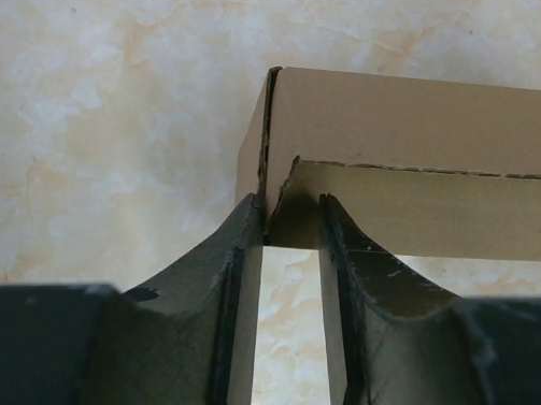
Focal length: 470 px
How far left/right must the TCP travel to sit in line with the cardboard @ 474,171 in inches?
2.1 inches right
